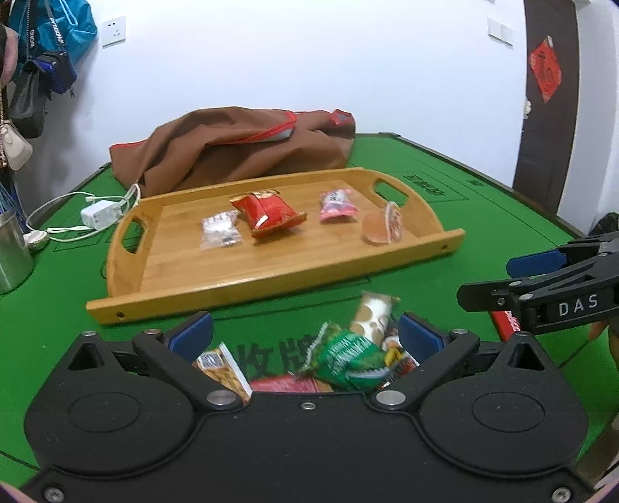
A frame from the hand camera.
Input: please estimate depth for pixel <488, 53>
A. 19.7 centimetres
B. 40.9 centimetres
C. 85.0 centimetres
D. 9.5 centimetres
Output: C
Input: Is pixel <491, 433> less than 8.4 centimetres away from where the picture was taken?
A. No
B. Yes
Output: B
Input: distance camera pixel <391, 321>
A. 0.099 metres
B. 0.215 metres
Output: B
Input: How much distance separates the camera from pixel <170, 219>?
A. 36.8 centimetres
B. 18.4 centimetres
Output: A
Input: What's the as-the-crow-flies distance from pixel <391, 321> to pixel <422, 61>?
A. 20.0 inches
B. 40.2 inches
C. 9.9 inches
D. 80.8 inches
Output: B
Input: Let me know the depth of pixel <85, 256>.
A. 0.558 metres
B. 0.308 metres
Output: B
